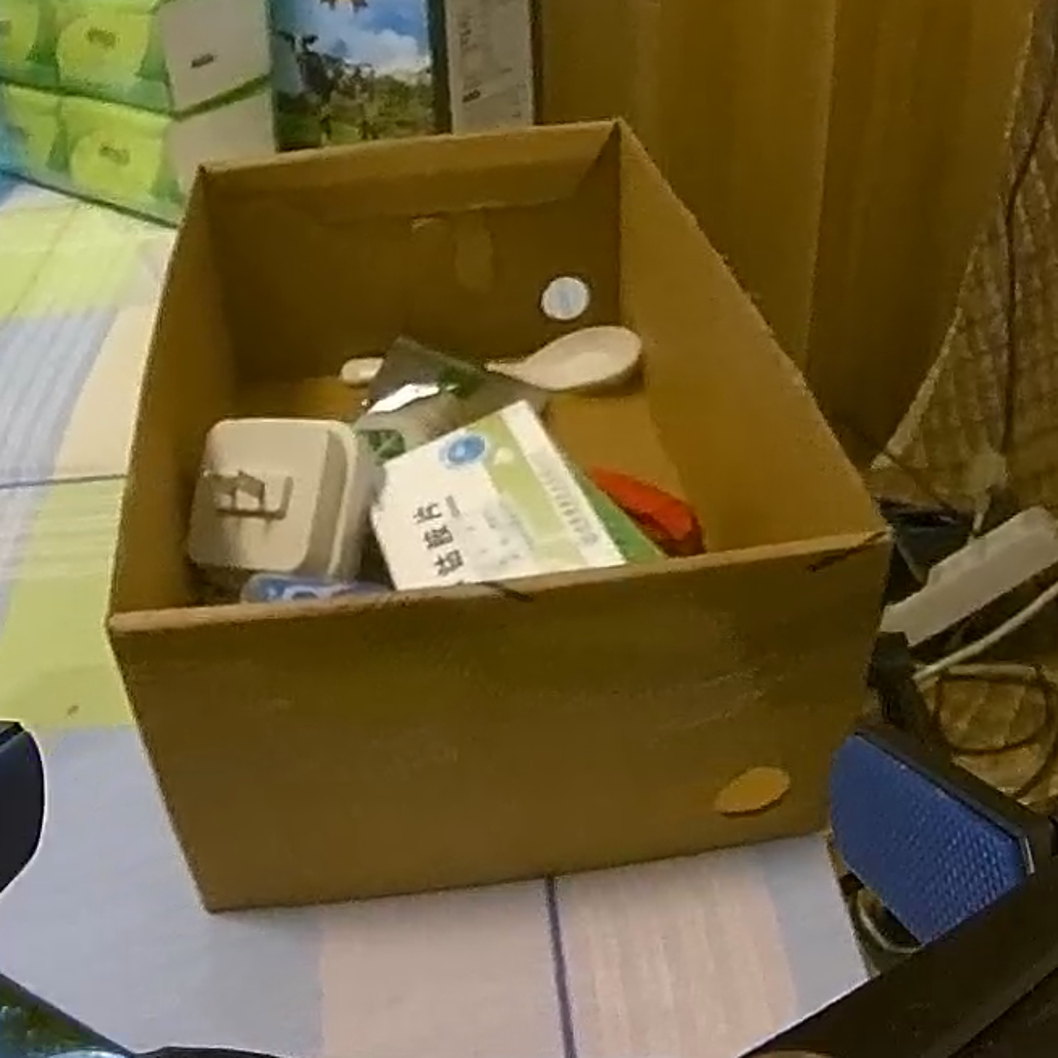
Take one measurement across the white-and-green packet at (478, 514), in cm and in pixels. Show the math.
Actual size ≈ 7.6 cm
Edges: (380, 550), (582, 478)
Size in the image = √((582 − 380)² + (550 − 478)²) = 214 px
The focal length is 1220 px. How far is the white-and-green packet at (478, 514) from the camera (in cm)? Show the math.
Distance from the camera = focal length × actual size ÷ size in the image = 1220 × 7.6 ÷ 214 = 43.3 cm
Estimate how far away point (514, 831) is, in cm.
36.3
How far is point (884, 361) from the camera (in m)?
1.15
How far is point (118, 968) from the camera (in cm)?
36.1
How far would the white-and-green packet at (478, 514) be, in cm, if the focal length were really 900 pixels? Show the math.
Distance from the camera = focal length × actual size ÷ size in the image = 900 × 7.6 ÷ 214 = 32.0 cm
